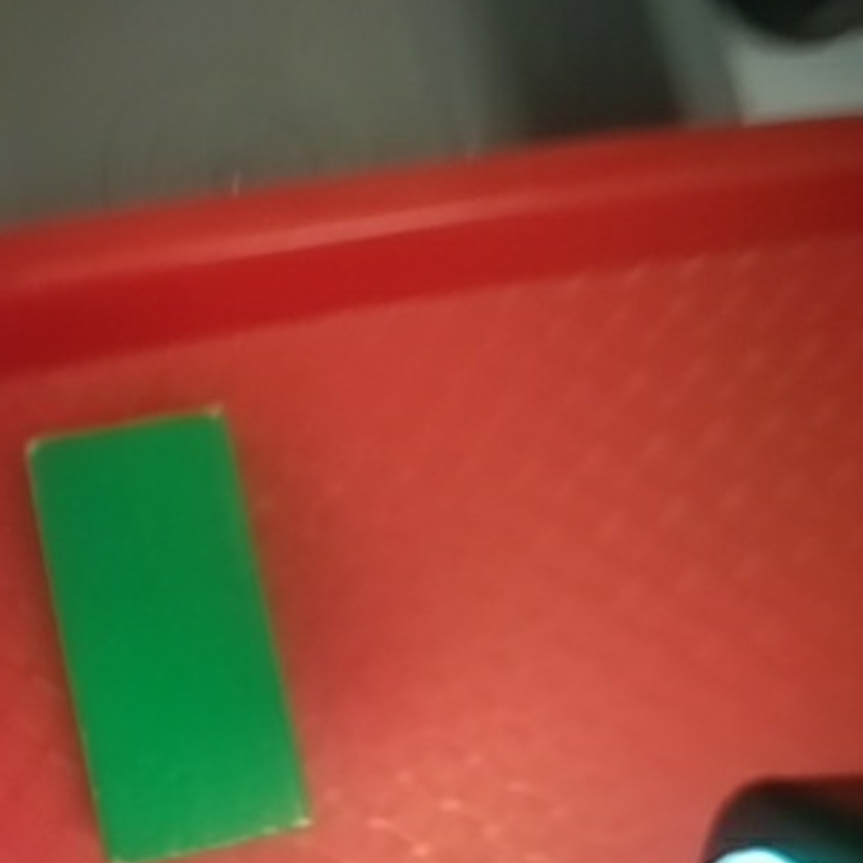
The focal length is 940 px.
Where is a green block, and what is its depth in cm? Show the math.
Pixel: (166, 633)
Edge pixels: (122, 425), (211, 849)
Apparent size = sqrt((211 - 122)^2 + (849 - 425)^2) = 433 px
Physical size: about 6.1 cm
Depth = focal length * physical size / apparent size = 940 * 6.1 / 433 = 13.2 cm
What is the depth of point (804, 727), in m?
0.158
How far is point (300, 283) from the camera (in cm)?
14.5
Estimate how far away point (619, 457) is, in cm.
15.6
